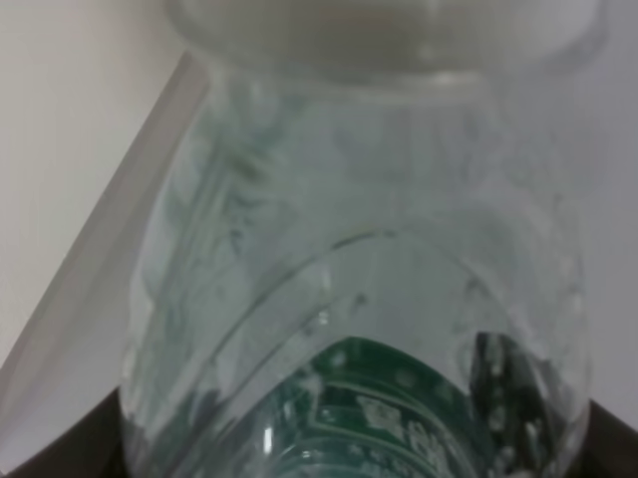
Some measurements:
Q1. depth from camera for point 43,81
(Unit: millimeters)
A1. 219

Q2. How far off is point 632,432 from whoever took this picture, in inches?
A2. 3.9

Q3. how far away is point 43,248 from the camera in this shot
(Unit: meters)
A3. 0.256

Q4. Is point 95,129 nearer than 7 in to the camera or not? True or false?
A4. false

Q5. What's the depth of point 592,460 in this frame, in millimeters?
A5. 106

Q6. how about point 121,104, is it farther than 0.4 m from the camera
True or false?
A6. false

